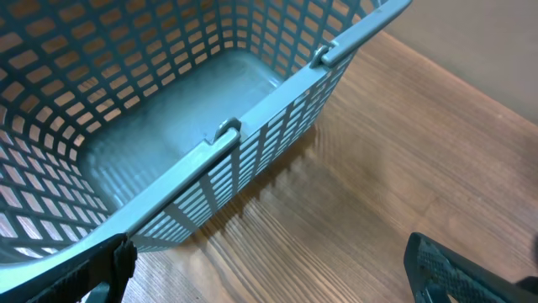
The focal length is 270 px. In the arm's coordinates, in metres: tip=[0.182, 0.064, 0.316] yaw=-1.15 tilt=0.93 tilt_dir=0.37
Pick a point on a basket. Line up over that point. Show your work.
Basket: pixel (163, 93)
Going straight down, the gripper lands at: (252, 279)
Gap right in the picture ≈ -0.168 m
Gap up in the picture ≈ 0.296 m
Picture right, in the arm's axes = (cos(yaw), sin(yaw)) = (cos(-1.15), sin(-1.15)) = (0.408, -0.913)
Picture up, in the arm's axes = (-sin(yaw), cos(yaw)) = (0.913, 0.408)
Move = gap right × picture right + gap up × picture up = -0.168 × (0.408, -0.913) + 0.296 × (0.913, 0.408) = (0.202, 0.274) m
New position = tip + move = (0.182, 0.064) + (0.202, 0.274) = (0.384, 0.338) m
Distance to move = √(0.202² + 0.274²) = 0.340 m
Already lined up (within 0.02 m)? 0.340 ≥ 0.02, so no
